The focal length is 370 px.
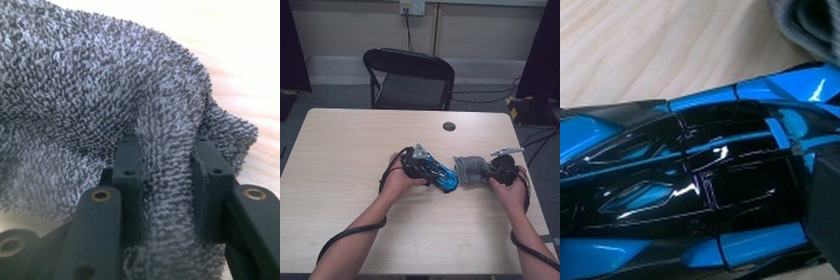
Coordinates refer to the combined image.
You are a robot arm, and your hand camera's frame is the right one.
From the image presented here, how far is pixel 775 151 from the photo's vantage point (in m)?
0.096

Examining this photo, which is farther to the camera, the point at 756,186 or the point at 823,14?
the point at 823,14

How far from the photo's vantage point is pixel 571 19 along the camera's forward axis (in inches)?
7.57

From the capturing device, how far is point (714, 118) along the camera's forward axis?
4.04 inches

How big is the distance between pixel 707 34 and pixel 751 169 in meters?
0.117

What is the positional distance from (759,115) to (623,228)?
0.048 metres

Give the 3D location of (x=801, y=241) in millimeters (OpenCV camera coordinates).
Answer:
(25, 26, 95)

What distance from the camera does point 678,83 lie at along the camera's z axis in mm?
170

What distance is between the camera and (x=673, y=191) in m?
0.089

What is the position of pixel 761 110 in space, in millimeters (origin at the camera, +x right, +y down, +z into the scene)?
(17, -8, 107)

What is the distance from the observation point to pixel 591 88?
0.164 metres

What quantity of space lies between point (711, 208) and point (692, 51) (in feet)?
0.364

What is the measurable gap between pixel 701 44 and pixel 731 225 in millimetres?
113

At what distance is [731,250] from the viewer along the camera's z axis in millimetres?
102

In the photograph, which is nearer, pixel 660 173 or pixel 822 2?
pixel 660 173

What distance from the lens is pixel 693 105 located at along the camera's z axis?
0.354 feet

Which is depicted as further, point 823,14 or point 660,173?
point 823,14
